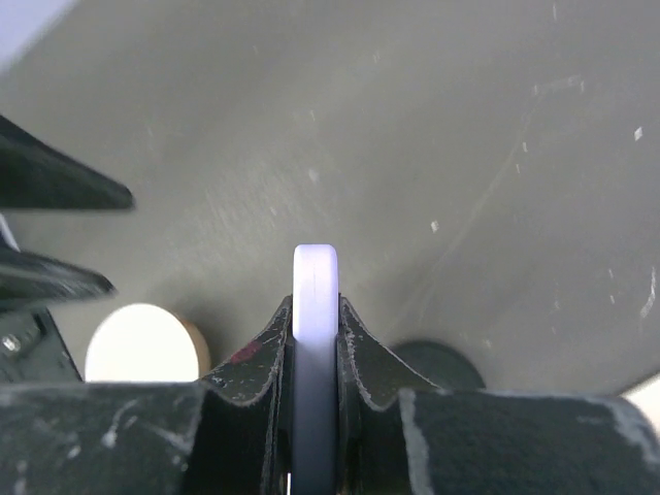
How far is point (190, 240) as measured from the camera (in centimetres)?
43.3

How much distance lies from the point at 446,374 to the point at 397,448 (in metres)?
0.340

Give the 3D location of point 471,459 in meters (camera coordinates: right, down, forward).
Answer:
(0.011, 0.016, 0.030)

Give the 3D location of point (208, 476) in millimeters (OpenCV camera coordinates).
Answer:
(-13, 24, 42)

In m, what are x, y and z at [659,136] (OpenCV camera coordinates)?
(0.279, -0.097, 0.338)

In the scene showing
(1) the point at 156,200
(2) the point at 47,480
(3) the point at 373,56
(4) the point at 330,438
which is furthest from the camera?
(1) the point at 156,200

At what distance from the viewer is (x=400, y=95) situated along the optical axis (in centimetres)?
39.7

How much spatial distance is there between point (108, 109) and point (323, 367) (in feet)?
1.657

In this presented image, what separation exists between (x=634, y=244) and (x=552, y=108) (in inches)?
5.40

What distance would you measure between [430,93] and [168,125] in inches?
11.42

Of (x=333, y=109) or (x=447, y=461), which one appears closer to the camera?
(x=447, y=461)

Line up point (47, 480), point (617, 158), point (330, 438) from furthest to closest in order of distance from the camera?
1. point (617, 158)
2. point (330, 438)
3. point (47, 480)

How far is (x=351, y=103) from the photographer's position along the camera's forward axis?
408 millimetres

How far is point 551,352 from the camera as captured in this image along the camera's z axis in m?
0.337

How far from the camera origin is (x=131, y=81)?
1.572 feet

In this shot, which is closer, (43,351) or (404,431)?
(404,431)

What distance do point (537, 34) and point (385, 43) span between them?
14.2 cm

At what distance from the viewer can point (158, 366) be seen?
0.395m

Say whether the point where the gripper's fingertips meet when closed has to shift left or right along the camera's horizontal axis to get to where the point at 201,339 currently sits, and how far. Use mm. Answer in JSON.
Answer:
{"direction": "left", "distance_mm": 118}

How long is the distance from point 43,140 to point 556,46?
0.584 m

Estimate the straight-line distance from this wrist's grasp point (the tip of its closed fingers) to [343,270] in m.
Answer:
0.240

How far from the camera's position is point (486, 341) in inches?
13.79

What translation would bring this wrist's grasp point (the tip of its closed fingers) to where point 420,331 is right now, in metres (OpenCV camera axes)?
(0.085, 0.053, 0.216)

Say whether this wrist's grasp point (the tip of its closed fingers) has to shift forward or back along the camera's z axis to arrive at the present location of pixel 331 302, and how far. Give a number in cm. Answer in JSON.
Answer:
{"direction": "back", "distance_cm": 4.4}

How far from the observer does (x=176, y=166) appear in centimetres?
44.9

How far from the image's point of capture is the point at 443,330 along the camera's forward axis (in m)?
0.360
